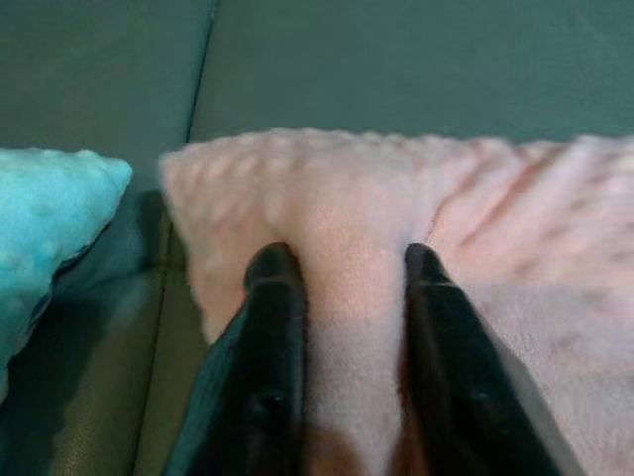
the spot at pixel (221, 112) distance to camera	296 millimeters
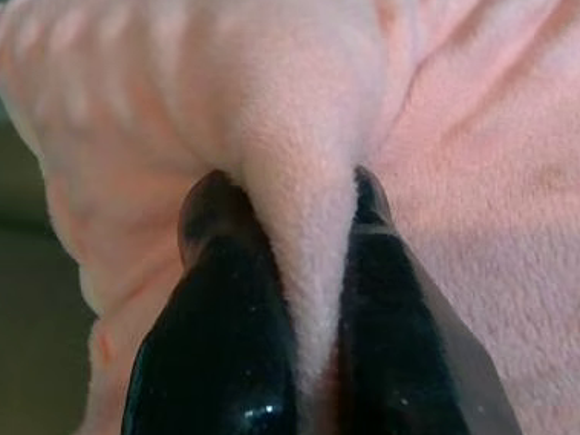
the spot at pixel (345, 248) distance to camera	69 millimeters
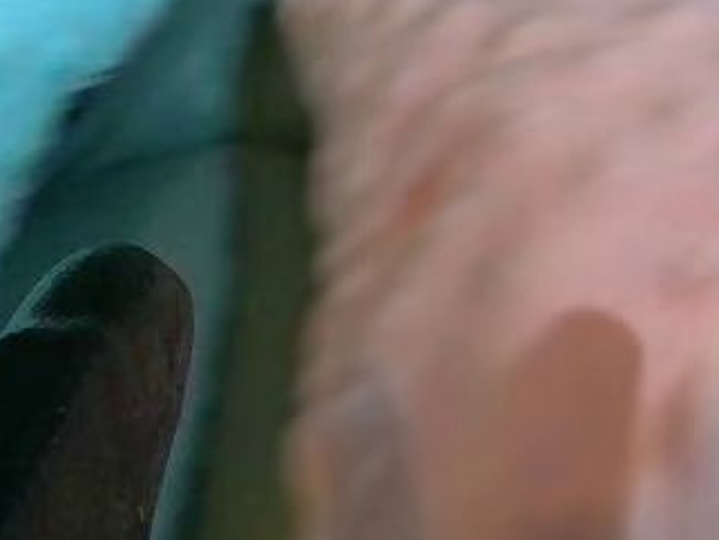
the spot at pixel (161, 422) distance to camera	99 millimeters
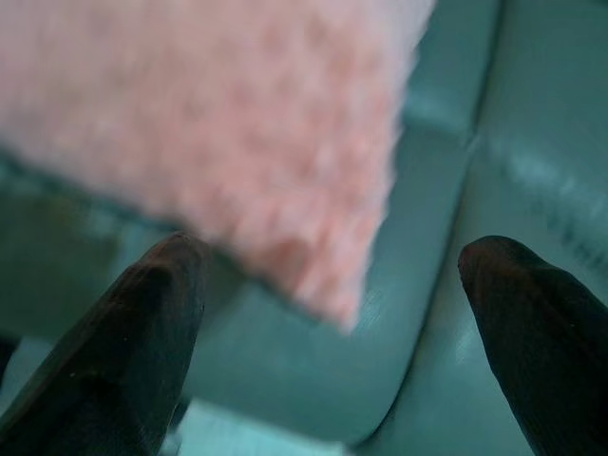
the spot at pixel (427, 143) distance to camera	304 millimeters
